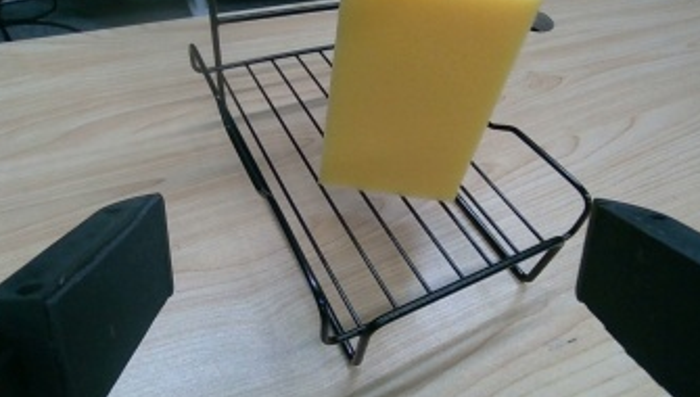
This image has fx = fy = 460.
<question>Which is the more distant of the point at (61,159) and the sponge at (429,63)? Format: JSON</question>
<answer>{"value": "point at (61,159)"}</answer>
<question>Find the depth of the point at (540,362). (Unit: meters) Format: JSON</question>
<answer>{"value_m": 0.224}</answer>
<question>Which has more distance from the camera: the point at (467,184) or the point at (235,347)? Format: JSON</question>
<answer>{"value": "point at (467,184)"}</answer>
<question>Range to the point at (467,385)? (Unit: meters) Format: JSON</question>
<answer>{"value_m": 0.212}</answer>
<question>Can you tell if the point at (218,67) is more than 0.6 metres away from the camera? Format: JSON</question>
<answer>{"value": false}</answer>
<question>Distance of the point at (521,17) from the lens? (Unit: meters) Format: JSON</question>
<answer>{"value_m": 0.160}</answer>
